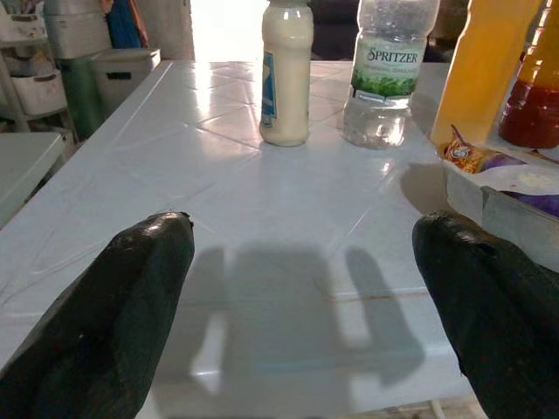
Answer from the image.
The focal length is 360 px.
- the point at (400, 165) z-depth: 12.6 inches.
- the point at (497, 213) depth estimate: 7.2 inches.
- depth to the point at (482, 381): 2.8 inches.
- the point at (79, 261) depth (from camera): 7.6 inches.
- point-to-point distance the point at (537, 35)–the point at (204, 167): 13.6 inches.
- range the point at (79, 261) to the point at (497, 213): 8.7 inches.
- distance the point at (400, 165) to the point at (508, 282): 10.5 inches.
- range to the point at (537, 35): 13.7 inches.
